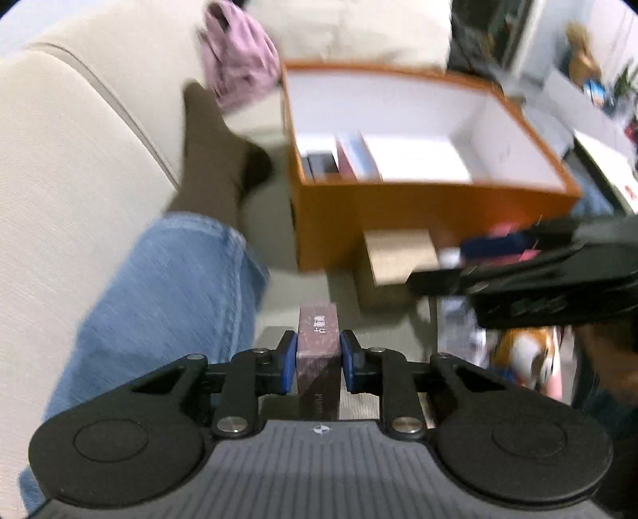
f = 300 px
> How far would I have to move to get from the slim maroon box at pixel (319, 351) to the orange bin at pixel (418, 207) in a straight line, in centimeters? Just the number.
13.5
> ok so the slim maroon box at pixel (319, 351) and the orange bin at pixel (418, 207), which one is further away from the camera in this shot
orange bin
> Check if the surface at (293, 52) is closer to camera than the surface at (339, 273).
Nope.
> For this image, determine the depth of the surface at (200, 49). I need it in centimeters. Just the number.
39.1
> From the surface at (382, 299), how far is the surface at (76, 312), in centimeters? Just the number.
25.1
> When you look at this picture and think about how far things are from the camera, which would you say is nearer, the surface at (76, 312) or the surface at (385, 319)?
surface at (76, 312)
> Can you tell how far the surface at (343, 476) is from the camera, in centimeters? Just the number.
4.6
